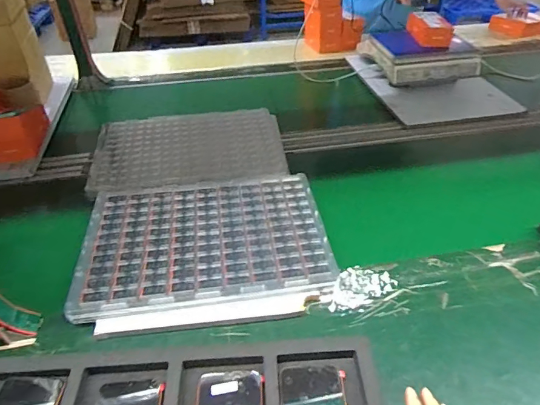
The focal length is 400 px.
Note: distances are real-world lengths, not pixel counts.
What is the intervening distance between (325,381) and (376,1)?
1620mm

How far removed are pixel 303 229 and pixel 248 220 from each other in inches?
4.39

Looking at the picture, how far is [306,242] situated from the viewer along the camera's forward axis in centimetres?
75.8

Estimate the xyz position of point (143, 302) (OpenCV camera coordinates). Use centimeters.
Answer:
(-20.7, 16.4, 66.1)

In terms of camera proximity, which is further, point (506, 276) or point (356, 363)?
point (506, 276)

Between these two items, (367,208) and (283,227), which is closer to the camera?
(283,227)

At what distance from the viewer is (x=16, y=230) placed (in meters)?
1.014

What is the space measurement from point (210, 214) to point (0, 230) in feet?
1.837

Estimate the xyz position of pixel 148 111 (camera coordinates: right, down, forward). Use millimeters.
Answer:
(-469, -351, 1563)

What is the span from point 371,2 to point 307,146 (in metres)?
0.958

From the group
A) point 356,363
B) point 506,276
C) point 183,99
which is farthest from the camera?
point 183,99

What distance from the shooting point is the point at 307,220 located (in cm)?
80.1

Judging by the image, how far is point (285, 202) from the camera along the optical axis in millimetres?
848

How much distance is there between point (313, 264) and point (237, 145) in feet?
1.415

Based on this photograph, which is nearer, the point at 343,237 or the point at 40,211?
the point at 40,211

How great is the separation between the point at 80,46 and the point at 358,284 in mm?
1091

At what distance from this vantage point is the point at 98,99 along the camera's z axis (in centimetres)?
141.4

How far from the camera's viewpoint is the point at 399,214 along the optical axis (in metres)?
1.256

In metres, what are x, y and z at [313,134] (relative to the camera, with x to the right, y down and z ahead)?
(0.122, -0.192, 1.130)

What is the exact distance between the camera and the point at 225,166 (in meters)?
0.949

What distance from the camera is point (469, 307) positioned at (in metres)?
0.694

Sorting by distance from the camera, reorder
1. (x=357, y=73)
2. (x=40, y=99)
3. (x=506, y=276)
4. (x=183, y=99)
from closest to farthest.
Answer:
(x=506, y=276), (x=40, y=99), (x=357, y=73), (x=183, y=99)

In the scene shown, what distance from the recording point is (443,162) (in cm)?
124.9
